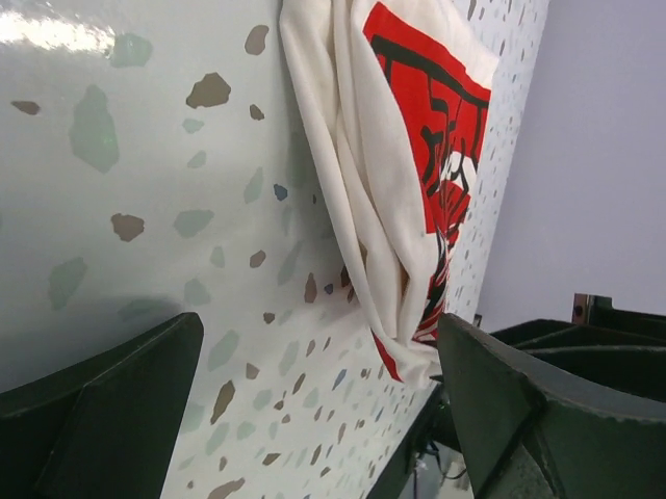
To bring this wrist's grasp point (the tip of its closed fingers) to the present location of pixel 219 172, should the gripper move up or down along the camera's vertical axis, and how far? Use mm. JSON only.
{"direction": "up", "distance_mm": 54}

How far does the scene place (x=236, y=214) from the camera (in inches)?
6.40

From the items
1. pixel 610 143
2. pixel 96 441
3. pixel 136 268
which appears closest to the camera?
pixel 96 441

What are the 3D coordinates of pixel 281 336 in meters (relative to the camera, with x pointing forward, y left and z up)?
(0.216, 0.031, -0.044)

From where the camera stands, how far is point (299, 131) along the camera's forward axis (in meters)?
0.181

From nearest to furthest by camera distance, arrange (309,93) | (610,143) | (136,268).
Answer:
(136,268)
(309,93)
(610,143)

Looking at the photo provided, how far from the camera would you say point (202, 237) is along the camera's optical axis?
0.492ft

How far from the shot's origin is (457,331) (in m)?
0.123

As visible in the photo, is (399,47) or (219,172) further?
(399,47)

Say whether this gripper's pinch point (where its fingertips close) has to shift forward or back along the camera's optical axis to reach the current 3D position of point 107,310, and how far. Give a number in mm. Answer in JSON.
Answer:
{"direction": "back", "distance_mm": 23}

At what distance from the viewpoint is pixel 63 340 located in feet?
0.380

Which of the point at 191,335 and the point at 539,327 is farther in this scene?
the point at 539,327

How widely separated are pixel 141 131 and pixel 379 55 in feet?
0.343

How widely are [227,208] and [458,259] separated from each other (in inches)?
17.36

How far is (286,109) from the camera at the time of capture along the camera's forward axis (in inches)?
6.71

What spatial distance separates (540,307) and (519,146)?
1.046ft

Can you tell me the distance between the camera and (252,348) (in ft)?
0.644

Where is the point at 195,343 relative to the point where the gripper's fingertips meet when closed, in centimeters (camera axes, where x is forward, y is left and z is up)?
(-0.7, 4.2, -0.7)

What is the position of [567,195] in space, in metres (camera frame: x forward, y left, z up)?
(0.717, -0.406, 0.101)

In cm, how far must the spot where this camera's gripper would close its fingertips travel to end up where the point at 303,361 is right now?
10.6

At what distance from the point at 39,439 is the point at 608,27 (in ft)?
2.691

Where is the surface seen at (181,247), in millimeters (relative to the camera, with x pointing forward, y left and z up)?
(143, 56, 2)

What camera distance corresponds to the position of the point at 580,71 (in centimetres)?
65.5

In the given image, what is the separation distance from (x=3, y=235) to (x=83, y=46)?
1.98 inches

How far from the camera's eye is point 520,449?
8.2cm

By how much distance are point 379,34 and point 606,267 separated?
731 millimetres

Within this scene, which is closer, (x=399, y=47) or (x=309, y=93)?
(x=309, y=93)
